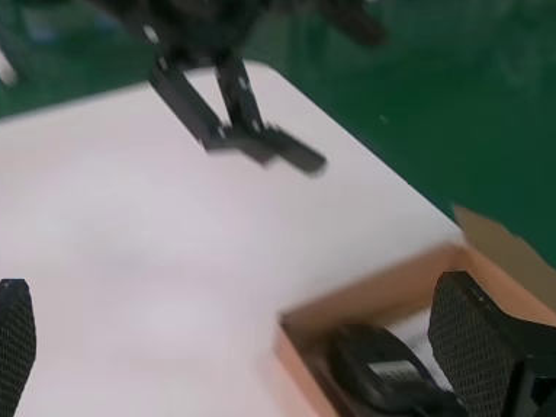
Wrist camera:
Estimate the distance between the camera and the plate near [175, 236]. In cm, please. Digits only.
plate not visible
From where the camera sits, does pixel [279, 231] lie nearer than pixel [424, 92]? (Y/N)
Y
How far is pixel [16, 5] from where the picture was taken? In cm, please. Digits only.
264.6
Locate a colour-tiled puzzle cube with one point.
no colour-tiled puzzle cube in this image
From where this photo was taken, how far away is the shallow brown cardboard box near [327, 372]? In cm, please. Digits only.
48.4
